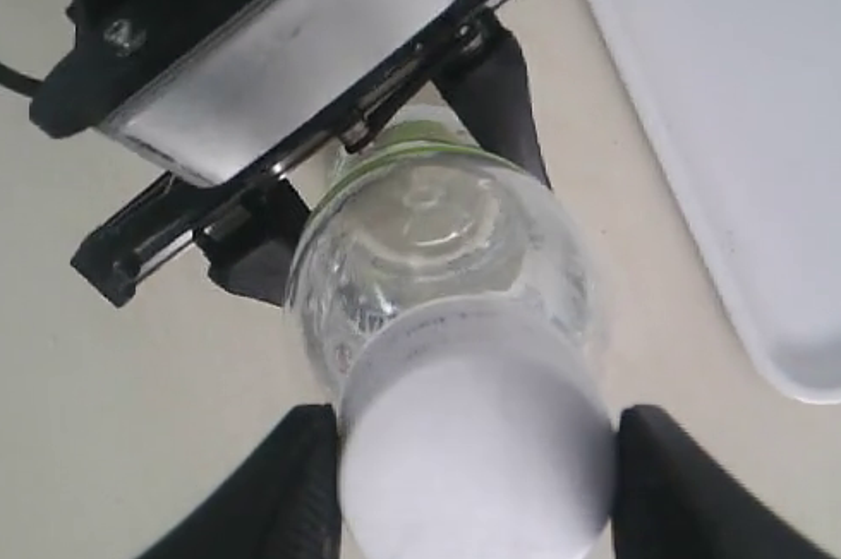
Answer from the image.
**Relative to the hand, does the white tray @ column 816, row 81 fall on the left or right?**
Right.

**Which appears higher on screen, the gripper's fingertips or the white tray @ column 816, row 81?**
The white tray @ column 816, row 81.

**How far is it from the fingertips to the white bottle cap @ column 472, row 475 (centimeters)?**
About 2.6 cm.

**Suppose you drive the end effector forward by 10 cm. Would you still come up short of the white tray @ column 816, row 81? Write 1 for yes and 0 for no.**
1

